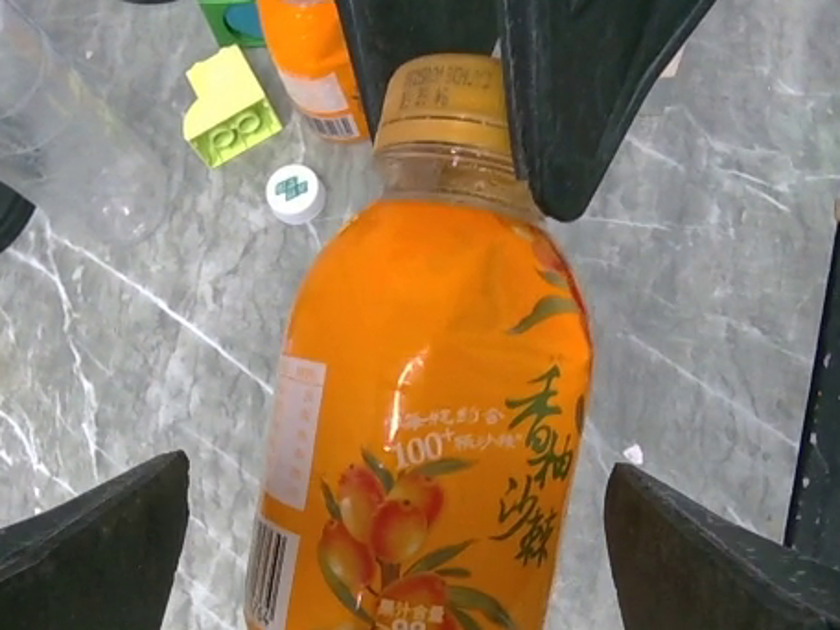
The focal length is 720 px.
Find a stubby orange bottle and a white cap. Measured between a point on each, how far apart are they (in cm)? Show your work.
Stubby orange bottle: pixel (433, 378), depth ≈ 11.4 cm
White cap: pixel (293, 192), depth ≈ 38.2 cm
Difference across the image ≈ 12.5 cm
Depth difference = 38.2 − 11.4 = 26.8 cm
Total distance = √(difference across the image² + depth difference²) = √(12.5² + 26.8²) = 29.6 cm
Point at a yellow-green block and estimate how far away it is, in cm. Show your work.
Pixel: (233, 118)
Opposite edges: (182, 128), (258, 87)
Apparent size = √((258 − 182)² + (128 − 87)²) = 86 px
True size ≈ 4.5 cm
Depth = focal length × true size ÷ apparent size = 720 × 4.5 ÷ 86 = 37.7 cm
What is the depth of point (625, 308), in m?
0.357
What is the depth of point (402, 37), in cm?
15.3
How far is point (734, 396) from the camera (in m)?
0.341
